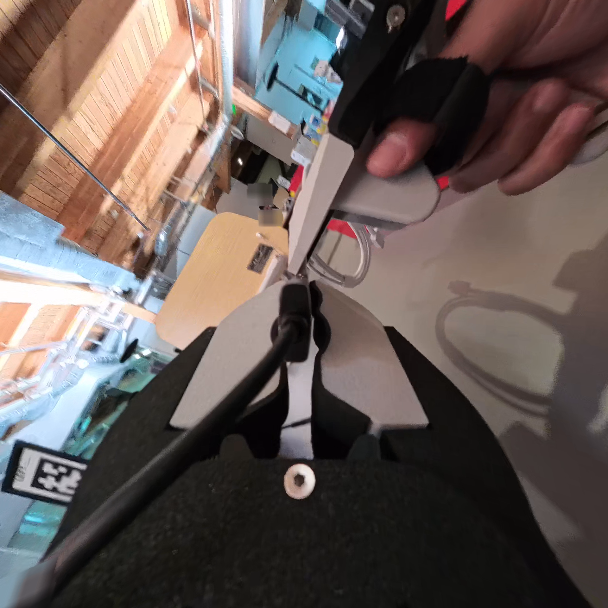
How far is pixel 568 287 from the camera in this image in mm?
149

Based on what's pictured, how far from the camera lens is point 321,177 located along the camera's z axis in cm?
11.2

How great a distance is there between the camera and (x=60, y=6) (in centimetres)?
238.7

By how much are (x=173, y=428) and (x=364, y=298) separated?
0.349 metres

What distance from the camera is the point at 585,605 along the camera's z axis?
0.039 m

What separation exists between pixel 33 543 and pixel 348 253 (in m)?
7.239

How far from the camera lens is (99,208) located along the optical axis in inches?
141.42

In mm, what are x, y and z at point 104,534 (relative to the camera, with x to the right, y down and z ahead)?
(-33, 39, 43)

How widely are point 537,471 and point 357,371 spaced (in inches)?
4.98

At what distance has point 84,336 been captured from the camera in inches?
170.63

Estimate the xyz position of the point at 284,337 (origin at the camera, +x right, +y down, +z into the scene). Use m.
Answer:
(-0.006, 0.010, 0.076)

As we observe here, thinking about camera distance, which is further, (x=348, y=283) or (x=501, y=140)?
(x=348, y=283)

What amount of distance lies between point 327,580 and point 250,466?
0.83 inches

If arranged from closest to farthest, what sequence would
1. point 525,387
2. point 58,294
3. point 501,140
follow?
point 501,140
point 525,387
point 58,294

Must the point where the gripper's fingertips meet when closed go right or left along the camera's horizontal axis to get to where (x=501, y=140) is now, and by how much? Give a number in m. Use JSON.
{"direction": "right", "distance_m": 0.092}

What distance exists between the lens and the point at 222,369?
77 mm

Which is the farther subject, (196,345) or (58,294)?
(58,294)

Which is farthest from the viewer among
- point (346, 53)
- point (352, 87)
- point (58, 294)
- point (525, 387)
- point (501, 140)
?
point (58, 294)

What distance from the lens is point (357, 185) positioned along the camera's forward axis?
11.8 cm

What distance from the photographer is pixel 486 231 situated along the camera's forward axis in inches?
8.88

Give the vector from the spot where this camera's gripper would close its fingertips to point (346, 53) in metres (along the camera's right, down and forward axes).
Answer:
(0.385, -2.241, 2.153)

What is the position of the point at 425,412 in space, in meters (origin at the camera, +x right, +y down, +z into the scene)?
(0.031, 0.028, 0.066)

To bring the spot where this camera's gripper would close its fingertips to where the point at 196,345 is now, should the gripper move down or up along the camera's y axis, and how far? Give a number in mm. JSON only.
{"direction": "down", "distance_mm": 24}

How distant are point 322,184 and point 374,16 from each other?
0.177ft

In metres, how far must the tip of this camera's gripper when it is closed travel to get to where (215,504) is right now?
0.108

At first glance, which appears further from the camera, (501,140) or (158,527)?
(501,140)

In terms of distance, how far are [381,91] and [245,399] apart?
0.120 metres
